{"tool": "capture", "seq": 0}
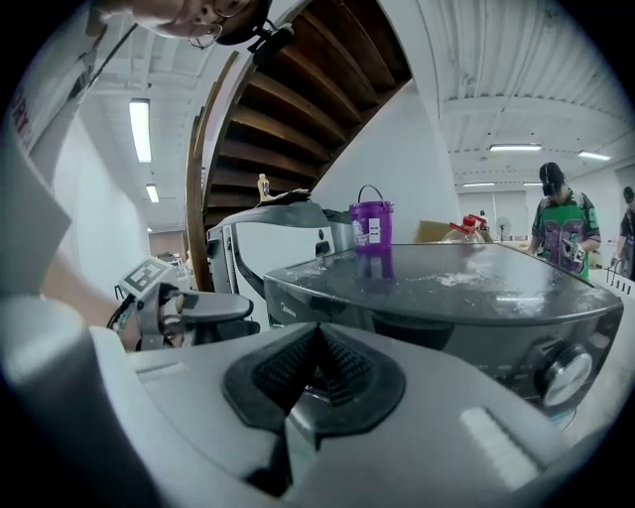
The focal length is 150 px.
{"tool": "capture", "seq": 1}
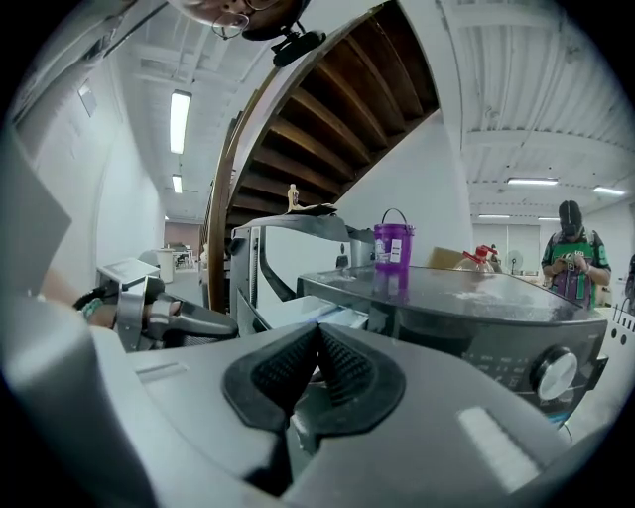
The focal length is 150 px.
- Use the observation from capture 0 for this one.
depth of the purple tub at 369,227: 19.2 inches
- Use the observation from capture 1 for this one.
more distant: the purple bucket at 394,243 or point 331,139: point 331,139
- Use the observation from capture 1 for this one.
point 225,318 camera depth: 5.4 inches
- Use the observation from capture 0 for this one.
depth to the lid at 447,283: 6.5 inches
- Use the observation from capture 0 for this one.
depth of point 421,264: 10.9 inches
